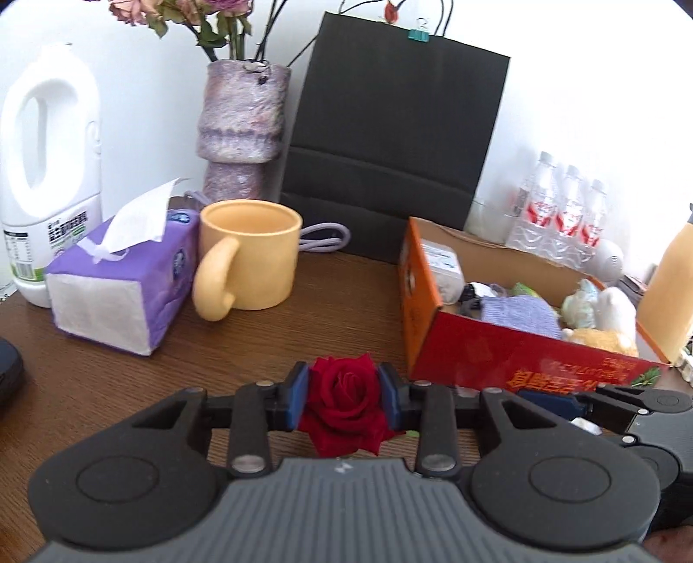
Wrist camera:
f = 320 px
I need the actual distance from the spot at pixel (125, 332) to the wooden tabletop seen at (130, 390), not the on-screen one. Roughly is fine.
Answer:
4 cm.
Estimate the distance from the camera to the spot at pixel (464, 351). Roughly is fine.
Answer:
23 cm.
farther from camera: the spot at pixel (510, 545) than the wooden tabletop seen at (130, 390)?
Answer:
No.
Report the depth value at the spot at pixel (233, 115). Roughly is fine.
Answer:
37 cm.
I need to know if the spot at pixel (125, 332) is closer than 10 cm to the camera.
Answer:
No.
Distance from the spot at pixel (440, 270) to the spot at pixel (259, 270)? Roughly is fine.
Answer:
20 cm.
